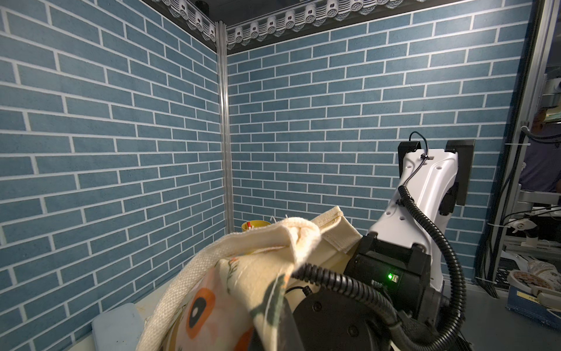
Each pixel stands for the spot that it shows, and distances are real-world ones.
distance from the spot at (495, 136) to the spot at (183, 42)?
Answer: 1.077 m
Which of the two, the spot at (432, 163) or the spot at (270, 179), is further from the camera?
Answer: the spot at (270, 179)
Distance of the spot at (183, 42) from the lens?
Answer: 0.720 m
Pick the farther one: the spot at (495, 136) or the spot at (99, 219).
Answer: the spot at (495, 136)
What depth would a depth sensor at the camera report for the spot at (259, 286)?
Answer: 0.079 m
